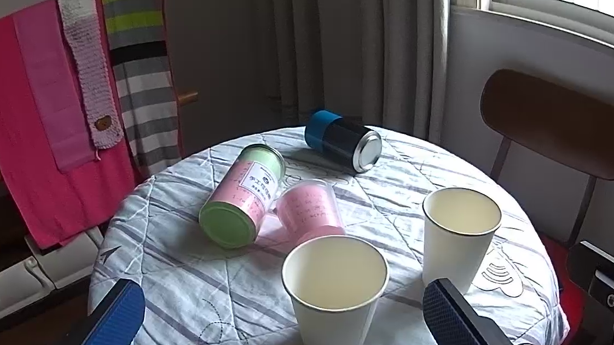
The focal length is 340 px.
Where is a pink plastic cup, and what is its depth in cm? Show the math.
Location: (308, 212)
Edges: (280, 220), (336, 203)
Apparent size = √((336 − 280)² + (220 − 203)²) = 59 px
Actual size ≈ 6.0 cm
Depth = focal length × actual size / apparent size = 340 × 6.0 / 59 = 34.6 cm
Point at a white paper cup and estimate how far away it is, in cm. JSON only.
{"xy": [463, 220], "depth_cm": 27.3}
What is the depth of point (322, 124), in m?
0.510
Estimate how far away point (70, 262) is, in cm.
109.6
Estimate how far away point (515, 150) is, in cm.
78.2
